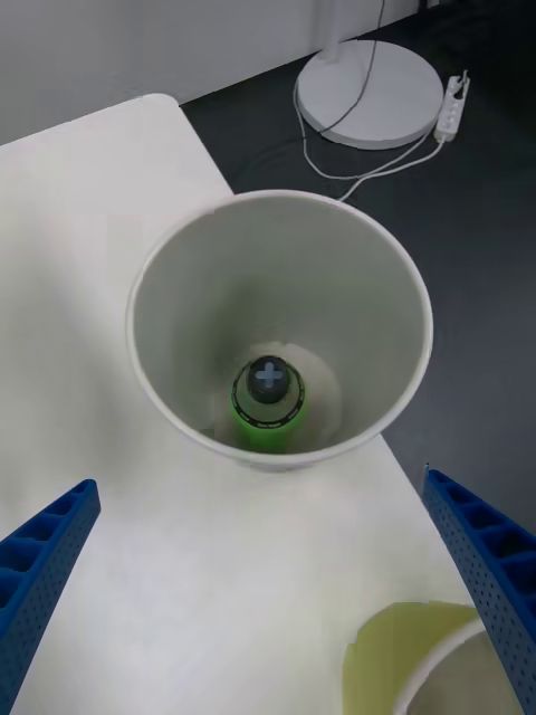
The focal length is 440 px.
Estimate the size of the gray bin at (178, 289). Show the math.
Real span ≈ 20.5 cm
Edges: (161, 409), (402, 248)
Apparent span = √((402 - 161)² + (409 - 248)²) = 290 px
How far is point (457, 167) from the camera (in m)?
1.59
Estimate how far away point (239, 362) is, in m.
0.53
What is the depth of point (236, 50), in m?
1.66
